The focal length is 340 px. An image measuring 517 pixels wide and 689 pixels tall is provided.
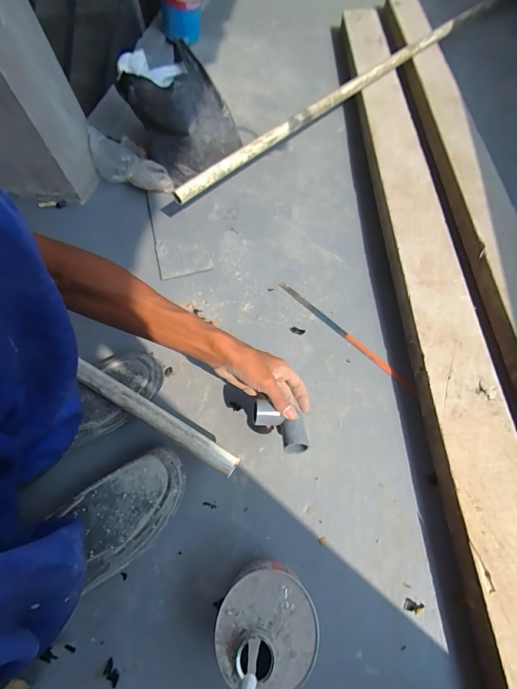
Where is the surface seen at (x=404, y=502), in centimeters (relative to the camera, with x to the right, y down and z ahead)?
(20.2, 21.7, 46.0)

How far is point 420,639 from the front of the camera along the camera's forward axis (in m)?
0.40

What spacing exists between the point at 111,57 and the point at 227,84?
570mm

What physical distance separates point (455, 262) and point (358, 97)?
0.47 metres

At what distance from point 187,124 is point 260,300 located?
372 mm

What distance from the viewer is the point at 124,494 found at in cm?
42.7

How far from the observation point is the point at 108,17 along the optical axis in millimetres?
1048

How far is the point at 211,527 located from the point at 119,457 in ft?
0.55

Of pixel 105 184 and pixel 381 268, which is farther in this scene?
pixel 105 184

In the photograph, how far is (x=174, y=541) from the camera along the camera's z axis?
45.1cm

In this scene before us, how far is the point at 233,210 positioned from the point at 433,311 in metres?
0.44

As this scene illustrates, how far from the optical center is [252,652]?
0.999 feet

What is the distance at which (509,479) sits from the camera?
414 millimetres

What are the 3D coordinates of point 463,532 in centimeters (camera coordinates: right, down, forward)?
(25.6, 23.4, 41.5)

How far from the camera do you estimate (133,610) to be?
16.64 inches

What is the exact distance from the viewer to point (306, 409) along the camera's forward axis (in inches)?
18.35

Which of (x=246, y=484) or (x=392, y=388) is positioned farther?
(x=392, y=388)

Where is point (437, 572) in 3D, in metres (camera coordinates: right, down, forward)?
(0.227, 0.287, 0.423)

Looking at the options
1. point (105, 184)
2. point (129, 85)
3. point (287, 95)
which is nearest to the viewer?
point (129, 85)

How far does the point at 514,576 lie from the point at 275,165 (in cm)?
81.5

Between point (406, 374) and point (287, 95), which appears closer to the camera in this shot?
point (406, 374)

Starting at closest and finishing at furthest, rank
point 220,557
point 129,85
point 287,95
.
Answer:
point 220,557
point 129,85
point 287,95

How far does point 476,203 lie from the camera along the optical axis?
2.014 feet
